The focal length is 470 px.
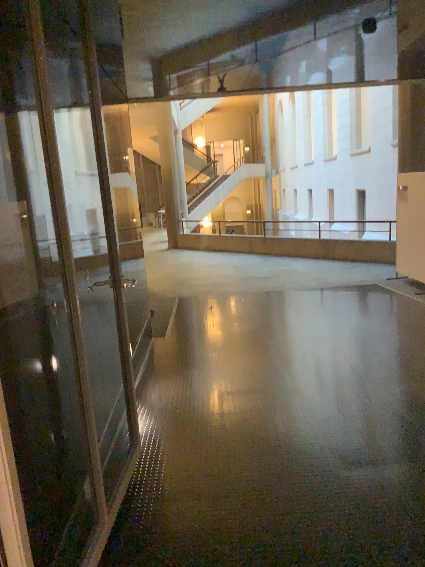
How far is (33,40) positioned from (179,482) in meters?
2.21

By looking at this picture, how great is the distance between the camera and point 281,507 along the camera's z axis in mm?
2262

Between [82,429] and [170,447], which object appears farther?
[170,447]

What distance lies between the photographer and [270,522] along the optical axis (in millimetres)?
2168

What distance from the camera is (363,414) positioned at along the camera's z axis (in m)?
3.17

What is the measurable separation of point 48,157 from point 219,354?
315cm

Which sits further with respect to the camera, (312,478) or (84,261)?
(84,261)

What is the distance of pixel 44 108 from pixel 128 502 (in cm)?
188

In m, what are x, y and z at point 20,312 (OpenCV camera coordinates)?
(-0.71, 0.13, 1.72)

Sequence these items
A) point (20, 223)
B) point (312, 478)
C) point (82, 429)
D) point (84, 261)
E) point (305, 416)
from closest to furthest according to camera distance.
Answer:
point (20, 223)
point (82, 429)
point (312, 478)
point (84, 261)
point (305, 416)

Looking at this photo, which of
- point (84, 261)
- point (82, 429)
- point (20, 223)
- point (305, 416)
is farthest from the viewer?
point (305, 416)

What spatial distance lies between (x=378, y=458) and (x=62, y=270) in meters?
2.02

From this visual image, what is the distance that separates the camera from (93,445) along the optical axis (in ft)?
6.86

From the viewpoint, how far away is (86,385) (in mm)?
2041

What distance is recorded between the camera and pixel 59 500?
7.23 ft

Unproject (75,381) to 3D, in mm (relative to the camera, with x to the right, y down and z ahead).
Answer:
(-590, 449, 2021)

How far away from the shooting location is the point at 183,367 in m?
4.32

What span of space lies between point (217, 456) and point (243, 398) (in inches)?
33.6

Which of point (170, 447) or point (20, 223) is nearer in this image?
point (20, 223)

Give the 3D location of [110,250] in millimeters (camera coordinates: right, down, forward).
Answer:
(-557, -149, 2576)

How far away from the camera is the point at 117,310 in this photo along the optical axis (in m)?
2.60

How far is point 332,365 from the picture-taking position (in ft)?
13.4

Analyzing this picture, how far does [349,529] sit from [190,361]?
8.36 ft
